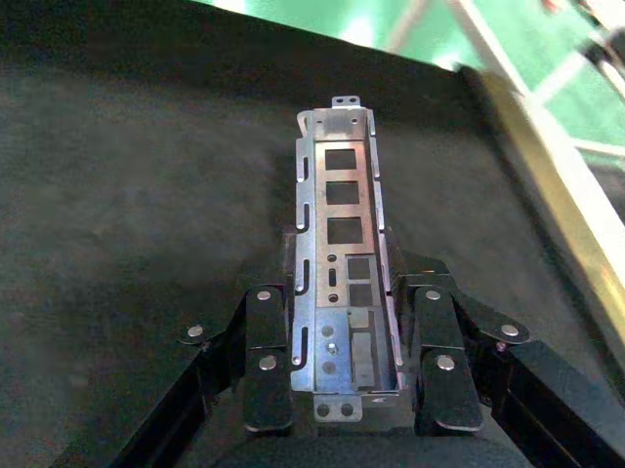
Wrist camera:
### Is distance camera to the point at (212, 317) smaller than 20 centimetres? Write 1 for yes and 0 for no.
1

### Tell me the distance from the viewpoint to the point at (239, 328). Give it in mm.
roughly 117 millimetres

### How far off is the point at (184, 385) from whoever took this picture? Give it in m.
roughly 0.095 metres

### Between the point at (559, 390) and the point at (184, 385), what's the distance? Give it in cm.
roughly 8.1 centimetres

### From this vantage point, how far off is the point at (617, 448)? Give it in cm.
roughly 7.5 centimetres

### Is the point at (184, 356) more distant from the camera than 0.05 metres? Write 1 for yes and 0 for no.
1

